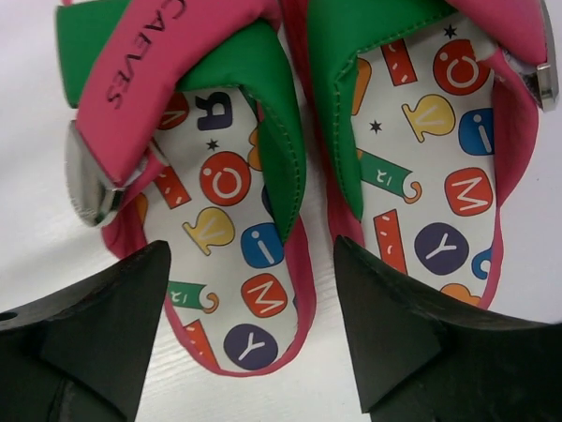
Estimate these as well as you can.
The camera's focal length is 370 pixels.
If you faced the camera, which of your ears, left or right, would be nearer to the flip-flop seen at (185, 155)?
Right.

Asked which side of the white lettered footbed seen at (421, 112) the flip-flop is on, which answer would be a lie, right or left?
Right.

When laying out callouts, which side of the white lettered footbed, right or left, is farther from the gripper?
Right.

